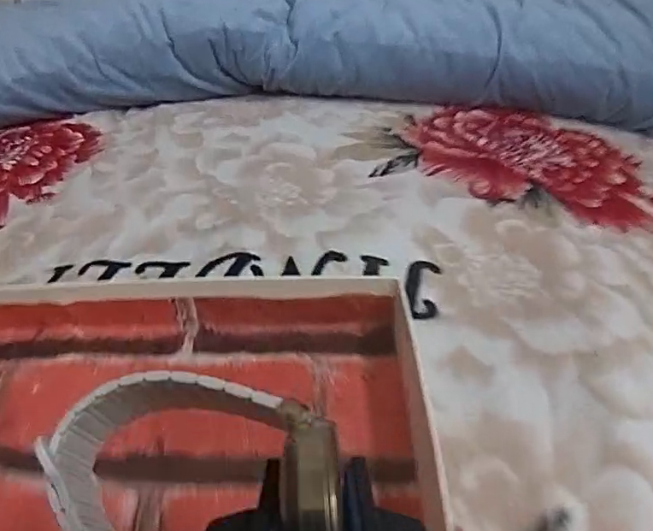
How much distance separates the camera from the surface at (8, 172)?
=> approx. 19.5 in
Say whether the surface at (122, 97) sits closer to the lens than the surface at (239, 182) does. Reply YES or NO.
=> NO
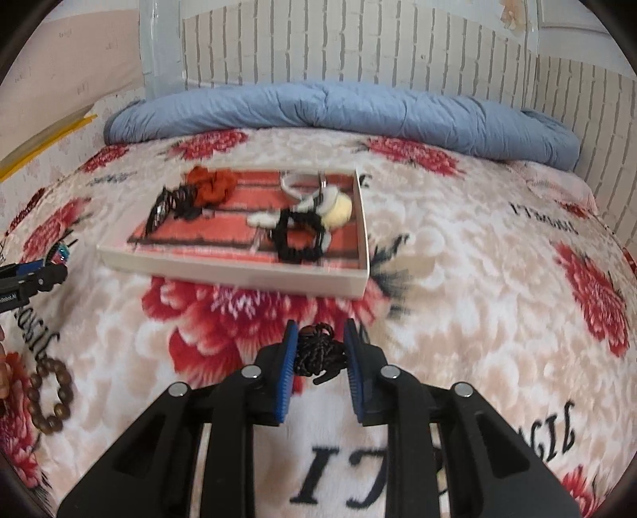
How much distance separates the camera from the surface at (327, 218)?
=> approx. 10.7 in
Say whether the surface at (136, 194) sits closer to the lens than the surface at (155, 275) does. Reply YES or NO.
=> NO
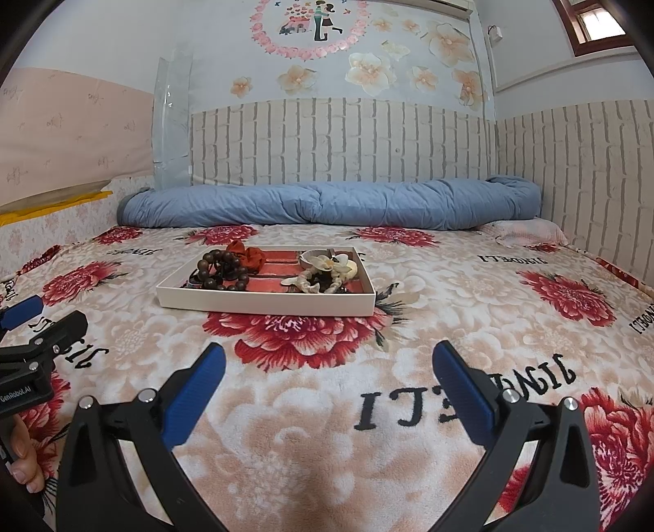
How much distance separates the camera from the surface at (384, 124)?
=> approx. 46.1 in
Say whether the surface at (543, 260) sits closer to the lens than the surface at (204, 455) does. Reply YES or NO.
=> NO
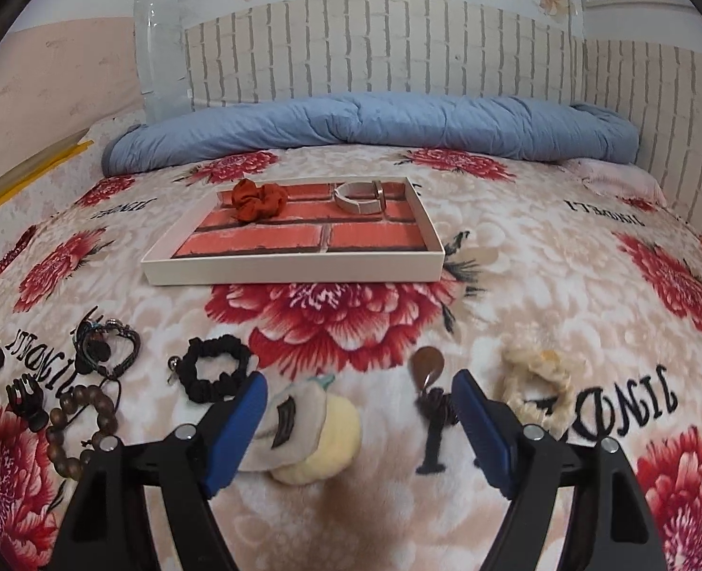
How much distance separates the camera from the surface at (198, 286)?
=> approx. 11.6 in
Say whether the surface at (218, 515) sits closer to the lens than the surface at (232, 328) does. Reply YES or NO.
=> YES
